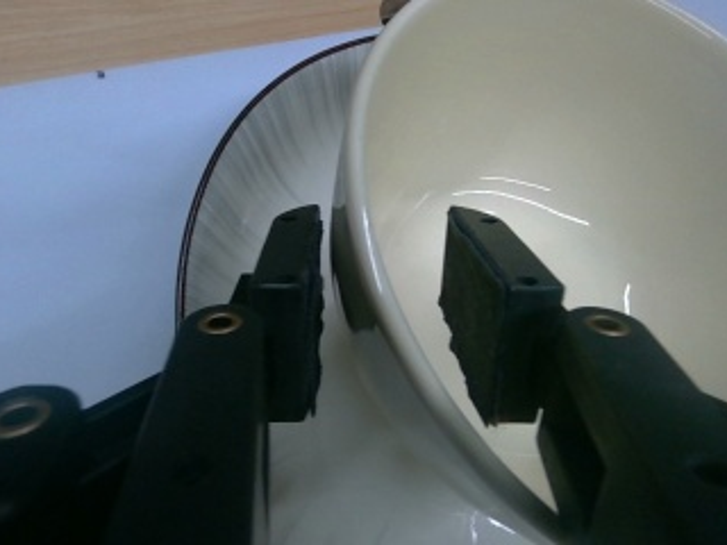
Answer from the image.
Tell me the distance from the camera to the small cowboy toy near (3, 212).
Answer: Small cowboy toy not found.
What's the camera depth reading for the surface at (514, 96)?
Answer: 127 mm.
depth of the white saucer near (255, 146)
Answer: 121 mm.
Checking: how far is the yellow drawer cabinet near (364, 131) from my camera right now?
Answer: No yellow drawer cabinet visible.
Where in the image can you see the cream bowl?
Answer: (605, 171)
